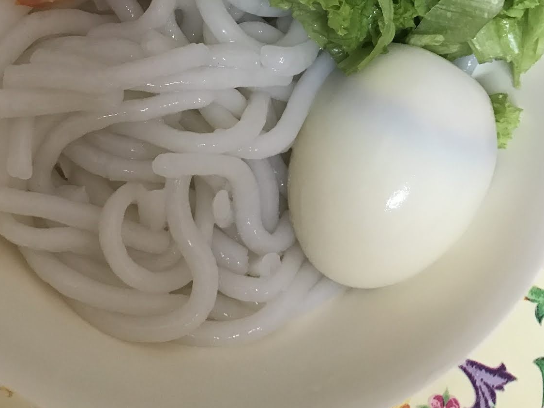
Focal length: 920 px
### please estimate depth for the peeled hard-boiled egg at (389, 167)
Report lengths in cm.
approx. 20.5 centimetres

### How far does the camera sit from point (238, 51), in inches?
approx. 8.8 inches

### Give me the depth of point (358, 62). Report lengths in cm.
approx. 21.8 centimetres

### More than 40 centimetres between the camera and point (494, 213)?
nope

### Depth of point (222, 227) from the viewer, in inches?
approx. 8.8 inches

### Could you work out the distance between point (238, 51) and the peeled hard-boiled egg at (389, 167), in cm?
approx. 4.6 centimetres

